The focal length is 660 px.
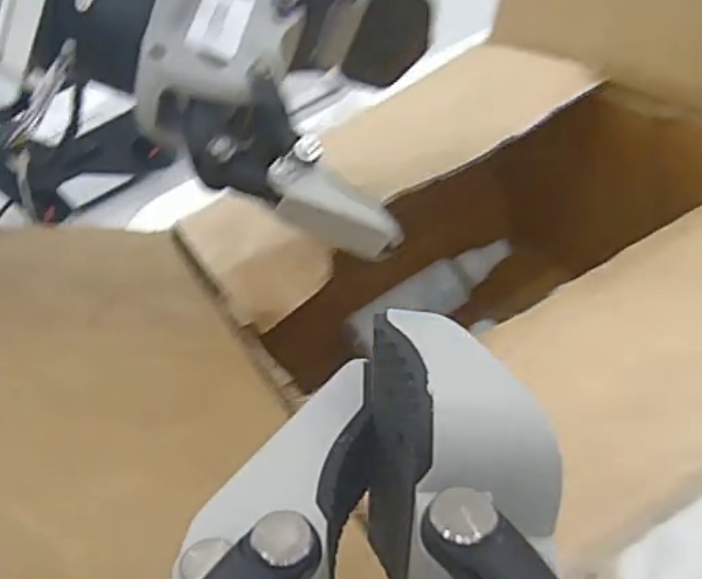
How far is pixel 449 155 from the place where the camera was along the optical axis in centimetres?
34.1

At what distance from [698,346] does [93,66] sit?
240 mm

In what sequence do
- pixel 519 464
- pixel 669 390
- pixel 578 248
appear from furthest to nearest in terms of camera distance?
pixel 578 248 > pixel 669 390 > pixel 519 464

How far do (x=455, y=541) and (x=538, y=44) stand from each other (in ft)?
1.24

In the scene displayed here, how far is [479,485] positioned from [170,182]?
2300mm

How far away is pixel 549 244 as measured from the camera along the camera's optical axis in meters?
0.46

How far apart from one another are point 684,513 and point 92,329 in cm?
24.4

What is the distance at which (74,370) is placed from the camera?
26.6 cm

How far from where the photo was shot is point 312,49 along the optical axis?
1.022 ft

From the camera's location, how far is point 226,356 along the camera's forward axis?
0.29 metres

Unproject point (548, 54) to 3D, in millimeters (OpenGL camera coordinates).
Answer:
(113, 135, -393)

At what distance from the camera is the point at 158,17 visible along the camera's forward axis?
25.0 centimetres

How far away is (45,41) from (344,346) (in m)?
0.26

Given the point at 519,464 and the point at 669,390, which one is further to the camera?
the point at 669,390

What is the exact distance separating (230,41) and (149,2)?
0.03m

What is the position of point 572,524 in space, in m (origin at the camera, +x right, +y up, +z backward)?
(0.064, -0.069, -0.183)

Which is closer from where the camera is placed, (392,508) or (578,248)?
(392,508)

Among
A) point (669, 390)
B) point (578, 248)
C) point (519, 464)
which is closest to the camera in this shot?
point (519, 464)

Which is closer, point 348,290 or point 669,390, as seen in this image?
point 669,390

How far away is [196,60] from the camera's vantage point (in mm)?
248

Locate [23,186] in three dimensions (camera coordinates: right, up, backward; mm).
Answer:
(-970, 291, -2026)

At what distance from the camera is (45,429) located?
23.5cm

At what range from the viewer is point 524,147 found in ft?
1.44
